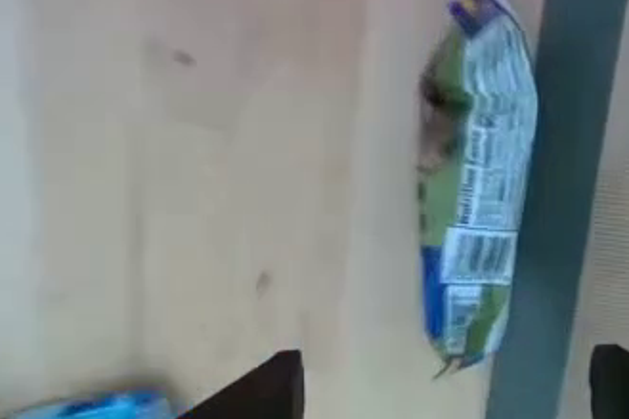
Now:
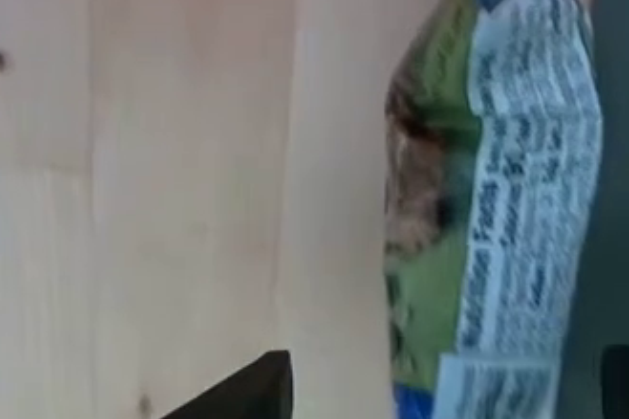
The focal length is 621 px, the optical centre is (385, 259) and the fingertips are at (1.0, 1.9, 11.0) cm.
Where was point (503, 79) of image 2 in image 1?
[483, 73]
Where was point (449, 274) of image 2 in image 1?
[452, 182]
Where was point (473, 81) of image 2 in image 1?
[465, 74]
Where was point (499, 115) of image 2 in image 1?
[482, 93]
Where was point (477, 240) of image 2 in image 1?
[468, 163]
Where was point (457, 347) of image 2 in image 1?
[456, 223]
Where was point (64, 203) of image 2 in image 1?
[218, 148]
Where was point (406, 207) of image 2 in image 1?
[428, 145]
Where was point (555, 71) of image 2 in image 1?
[511, 70]
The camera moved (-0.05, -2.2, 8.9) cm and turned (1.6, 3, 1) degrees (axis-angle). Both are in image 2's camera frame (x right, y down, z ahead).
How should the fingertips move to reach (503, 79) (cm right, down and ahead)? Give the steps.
In image 1: (483, 73)
Lens distortion: small
With the camera's turn undone = (483, 73) rotated by (-1.6, -3, -1) degrees = (446, 92)
Disparity in x = 446 - 503 = -57 px
Pixels from centre = 446 - 385 = 61 px
Depth = (focal length * move right - pixels from centre * move ahead) / disparity = (621 * (-0.05) - 61 * 8.9) / (-57) = (-31.05 - 542.9) / (-57) = -573.95 / (-57) = 10.1 cm
Right of the camera = (x - centre x) * depth / focal length = (503 - 385) * 10.1 / 621 = 1.9 cm
Down from the camera = (y - centre y) * depth / focal length = (79 - 259) * 10.1 / 621 = -2.9 cm
Offset = (right, down, depth) - fingertips = (1.9, -2.9, 10.1) - (1.0, 1.9, 11.0) = (0.9, -4.8, -0.9) cm
Would the fingertips close on that exact spot? no
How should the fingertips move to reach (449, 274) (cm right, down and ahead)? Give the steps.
In image 1: (452, 182)
Lens distortion: small
With the camera's turn undone = (452, 182) rotated by (-1.6, -3, -1) degrees = (418, 199)
Disparity in y = 199 - 274 = -75 px
Pixels from centre = 199 - 259 = -60 px
Depth = (focal length * move down - pixels from centre * move ahead) / disparity = (621 * (-2.2) - (-60) * 8.9) / (-75) = (-1366.2 - (-534)) / (-75) = -832.2 / (-75) = 11.1 cm
Right of the camera = (x - centre x) * depth / focal length = (449 - 385) * 11.1 / 621 = 1.1 cm
Down from the camera = (y - centre y) * depth / focal length = (274 - 259) * 11.1 / 621 = 0.3 cm
Offset = (right, down, depth) - fingertips = (1.1, 0.3, 11.1) - (1.0, 1.9, 11.0) = (0.1, -1.6, 0.1) cm
Would the fingertips close on that exact spot? maybe
